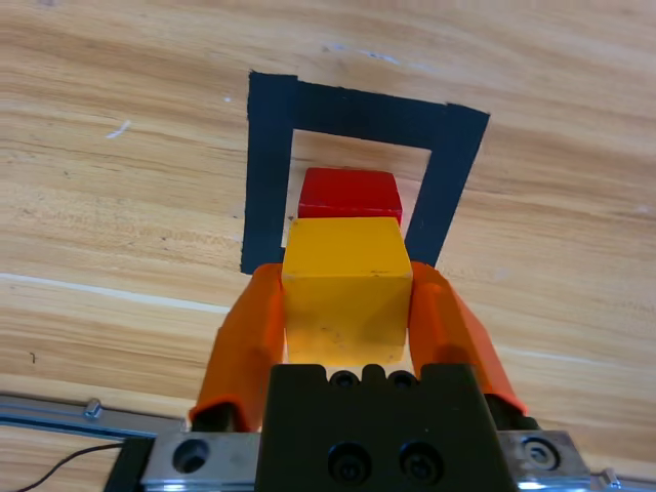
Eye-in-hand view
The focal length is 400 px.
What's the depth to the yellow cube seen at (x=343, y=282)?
The depth is 0.126 metres.
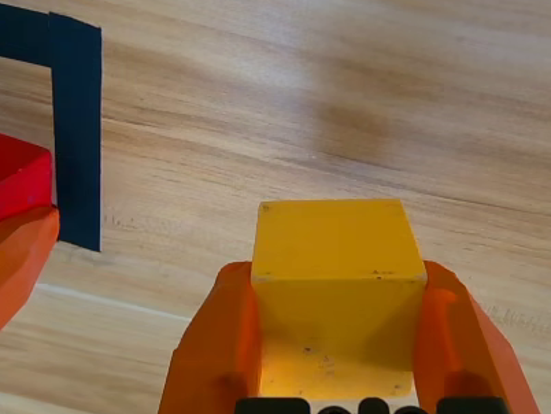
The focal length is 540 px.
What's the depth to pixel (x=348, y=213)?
The depth is 0.148 metres.
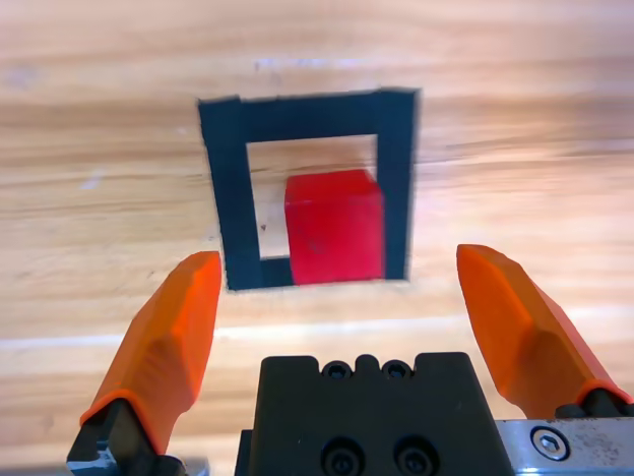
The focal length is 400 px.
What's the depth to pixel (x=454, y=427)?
The depth is 0.063 metres.
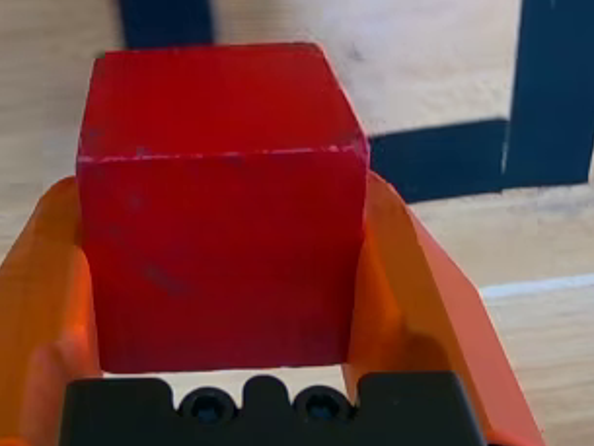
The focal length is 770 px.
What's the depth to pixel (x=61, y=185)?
The depth is 0.123 metres.
